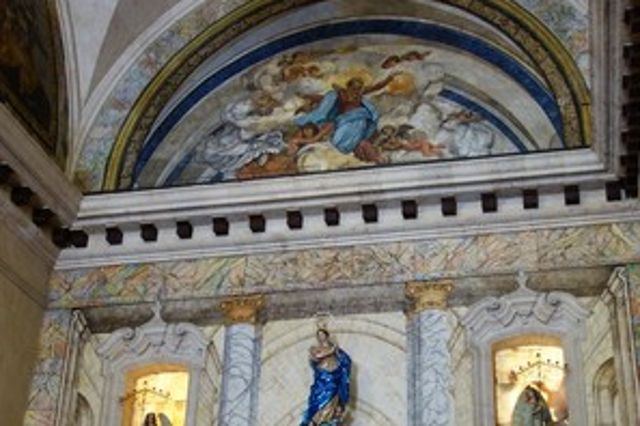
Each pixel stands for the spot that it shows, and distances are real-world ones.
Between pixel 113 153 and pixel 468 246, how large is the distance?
180 inches

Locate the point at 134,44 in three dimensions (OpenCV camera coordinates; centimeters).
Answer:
(-236, -215, 1425)

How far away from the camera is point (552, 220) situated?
11.6 meters

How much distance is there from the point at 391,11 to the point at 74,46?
4.08m

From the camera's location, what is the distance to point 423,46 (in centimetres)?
1439

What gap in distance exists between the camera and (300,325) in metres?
11.8

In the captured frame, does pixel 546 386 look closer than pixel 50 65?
Yes

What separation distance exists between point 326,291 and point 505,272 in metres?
1.96

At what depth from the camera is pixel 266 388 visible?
38.1 feet

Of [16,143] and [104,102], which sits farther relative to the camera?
[104,102]

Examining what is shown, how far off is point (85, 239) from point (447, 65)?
5072mm

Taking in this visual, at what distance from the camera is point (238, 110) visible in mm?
14421

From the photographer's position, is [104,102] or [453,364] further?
[104,102]

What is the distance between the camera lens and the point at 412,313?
456 inches

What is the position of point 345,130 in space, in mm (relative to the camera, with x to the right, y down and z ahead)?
(328, -1029, 13696)

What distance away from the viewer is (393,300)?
11734 mm

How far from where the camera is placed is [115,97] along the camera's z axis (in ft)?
45.7

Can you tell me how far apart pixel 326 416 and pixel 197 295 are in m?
2.20

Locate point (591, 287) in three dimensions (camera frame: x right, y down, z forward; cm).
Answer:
(283, 77, 1120)

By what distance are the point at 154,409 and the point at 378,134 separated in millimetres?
4342

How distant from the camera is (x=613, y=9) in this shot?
8961 mm
